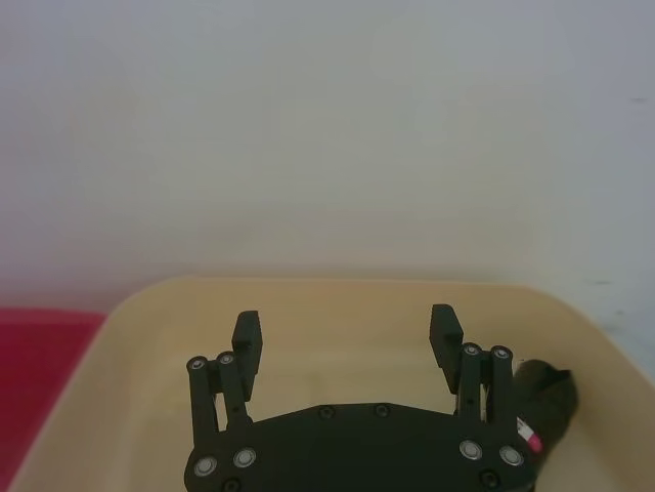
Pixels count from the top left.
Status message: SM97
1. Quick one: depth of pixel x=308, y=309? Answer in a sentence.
Pixel x=308, y=309 appears at a camera distance of 33.4 centimetres.
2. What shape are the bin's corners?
Rounded
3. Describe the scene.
A black two-fingered gripper is open above a beige bin set against a pale wall. A dark, crumpled-looking item with a small white and pink-red patch lies at the right side of the bin. Something red is visible at the left edge.
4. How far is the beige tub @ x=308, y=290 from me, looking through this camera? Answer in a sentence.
Along the camera's viewing axis, the beige tub @ x=308, y=290 is 32.6 centimetres out.
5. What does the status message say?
SM97
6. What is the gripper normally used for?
Grasping and holding objects
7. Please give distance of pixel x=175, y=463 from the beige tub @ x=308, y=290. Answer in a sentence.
Pixel x=175, y=463 and the beige tub @ x=308, y=290 sit about 15.1 centimetres from each other.
